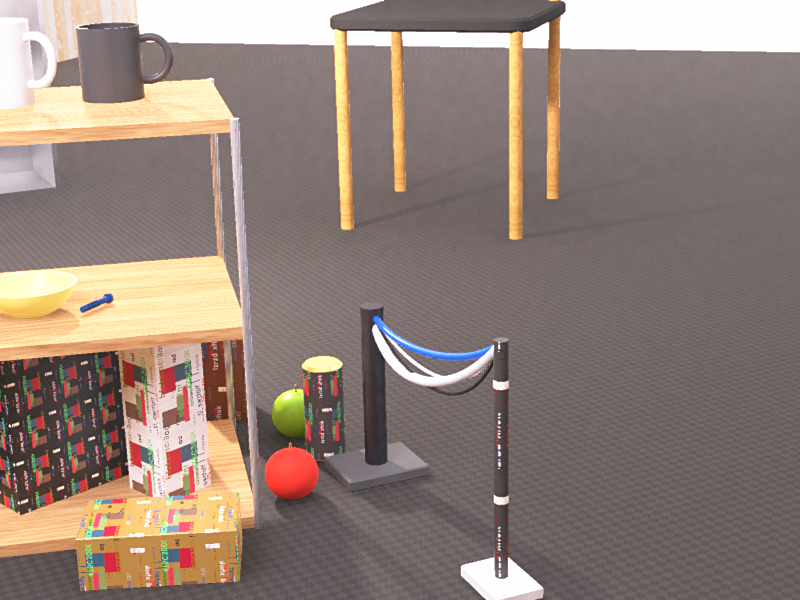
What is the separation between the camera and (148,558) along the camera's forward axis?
1.496 m

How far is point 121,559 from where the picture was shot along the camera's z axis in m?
1.494

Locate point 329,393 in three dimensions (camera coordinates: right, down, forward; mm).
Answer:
(-92, 122, 1783)

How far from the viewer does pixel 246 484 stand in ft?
5.647

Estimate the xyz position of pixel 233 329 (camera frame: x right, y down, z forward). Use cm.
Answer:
(-19.0, 3.4, 156.2)

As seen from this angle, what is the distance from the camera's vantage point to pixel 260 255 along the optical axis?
2814mm

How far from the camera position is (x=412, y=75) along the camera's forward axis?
17.230 ft

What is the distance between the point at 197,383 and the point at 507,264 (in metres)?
1.145

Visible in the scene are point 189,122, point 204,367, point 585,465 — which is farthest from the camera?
point 204,367

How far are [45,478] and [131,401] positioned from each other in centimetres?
14.0

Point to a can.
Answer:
(323, 407)

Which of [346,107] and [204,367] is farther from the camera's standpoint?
[346,107]

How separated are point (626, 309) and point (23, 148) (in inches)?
74.06

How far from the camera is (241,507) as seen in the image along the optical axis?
1659mm

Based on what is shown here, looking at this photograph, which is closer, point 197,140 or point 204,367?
point 204,367

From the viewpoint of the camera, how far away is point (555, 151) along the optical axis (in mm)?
3198

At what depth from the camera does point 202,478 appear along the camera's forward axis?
1708 millimetres

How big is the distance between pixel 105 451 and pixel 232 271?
3.324 feet
